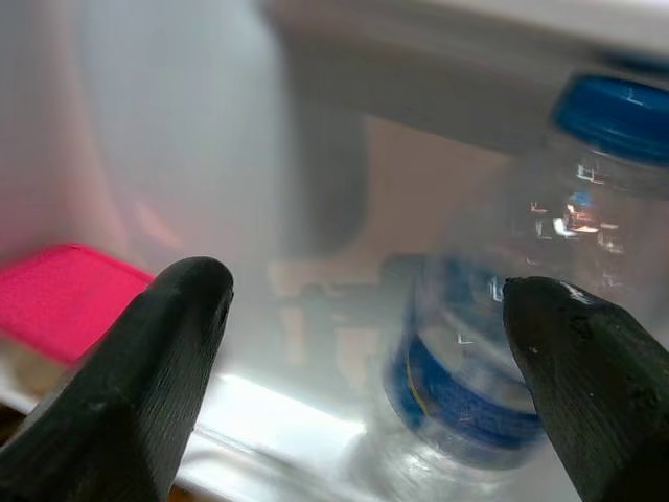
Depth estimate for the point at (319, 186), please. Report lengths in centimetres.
19.6
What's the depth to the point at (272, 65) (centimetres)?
17.9
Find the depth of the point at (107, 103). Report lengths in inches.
8.1
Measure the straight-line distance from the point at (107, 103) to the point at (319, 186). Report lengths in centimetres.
11.2
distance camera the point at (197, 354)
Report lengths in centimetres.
7.8
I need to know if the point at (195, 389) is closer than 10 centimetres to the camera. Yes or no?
Yes.
